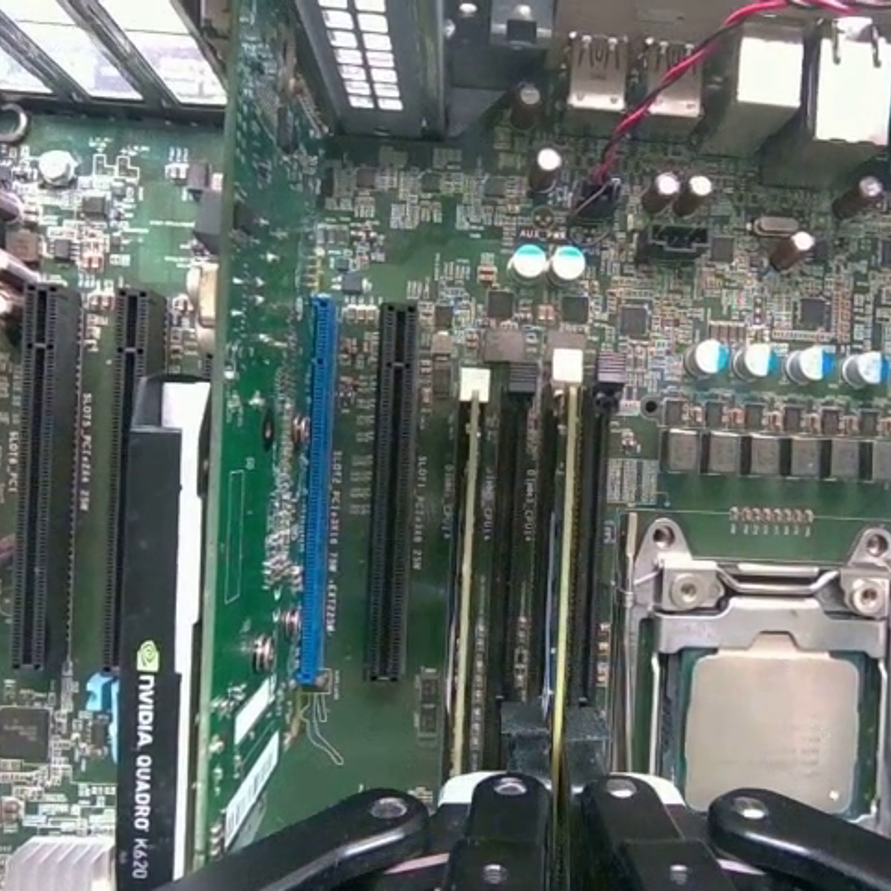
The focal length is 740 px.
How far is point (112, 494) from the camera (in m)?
0.175
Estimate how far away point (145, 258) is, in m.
0.177
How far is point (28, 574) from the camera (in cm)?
16.8
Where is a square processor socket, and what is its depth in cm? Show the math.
Pixel: (771, 713)
Edge pixels: (687, 721), (858, 723)
Size in the image = √((858 - 687)² + (723 - 721)²) = 171 px
True size ≈ 4.4 cm
Depth = focal length × true size / size in the image = 740 × 4.4 / 171 = 19.0 cm
